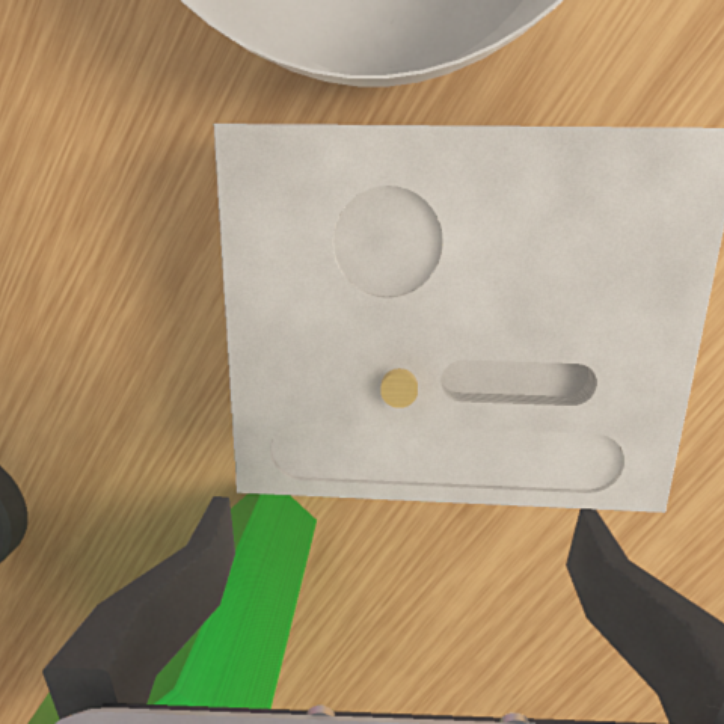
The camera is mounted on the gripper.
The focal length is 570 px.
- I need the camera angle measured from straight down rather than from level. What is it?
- 18°
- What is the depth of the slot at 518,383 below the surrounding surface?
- 1 cm
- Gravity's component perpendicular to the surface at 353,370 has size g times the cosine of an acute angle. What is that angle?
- 0°
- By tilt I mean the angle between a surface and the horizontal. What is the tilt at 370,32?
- 0°
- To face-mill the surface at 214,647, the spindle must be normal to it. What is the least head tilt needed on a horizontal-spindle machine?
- 0°
